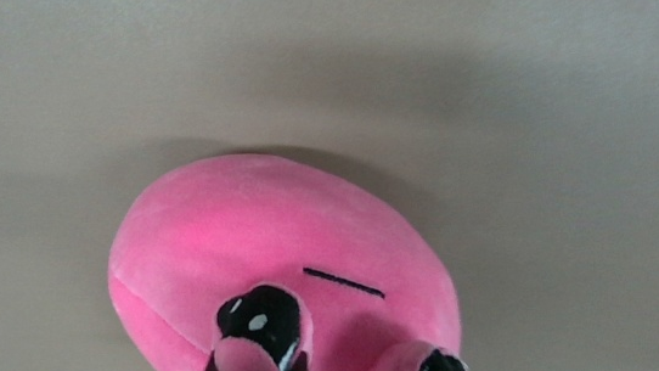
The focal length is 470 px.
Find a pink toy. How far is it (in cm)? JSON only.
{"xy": [254, 260], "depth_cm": 20.3}
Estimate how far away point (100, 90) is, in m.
0.273
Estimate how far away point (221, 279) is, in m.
0.200
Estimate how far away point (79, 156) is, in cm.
28.8
